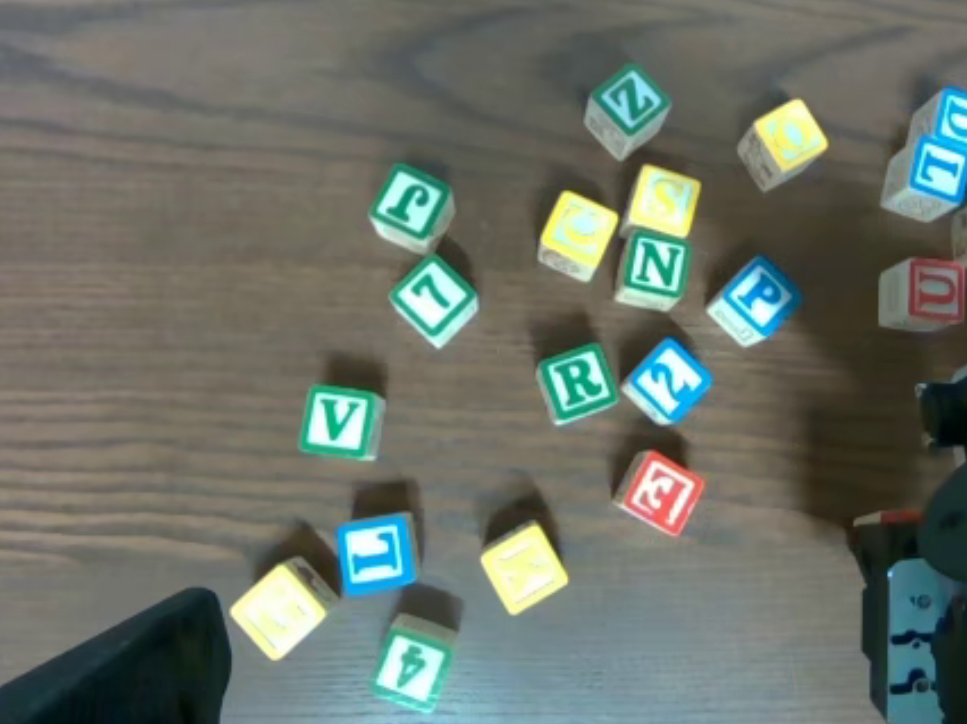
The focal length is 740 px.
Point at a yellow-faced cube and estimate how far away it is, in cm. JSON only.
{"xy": [284, 607], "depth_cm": 31.8}
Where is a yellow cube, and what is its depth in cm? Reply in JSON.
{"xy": [520, 561], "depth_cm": 33.0}
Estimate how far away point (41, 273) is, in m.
0.354
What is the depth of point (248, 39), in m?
0.379
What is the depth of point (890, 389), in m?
0.390
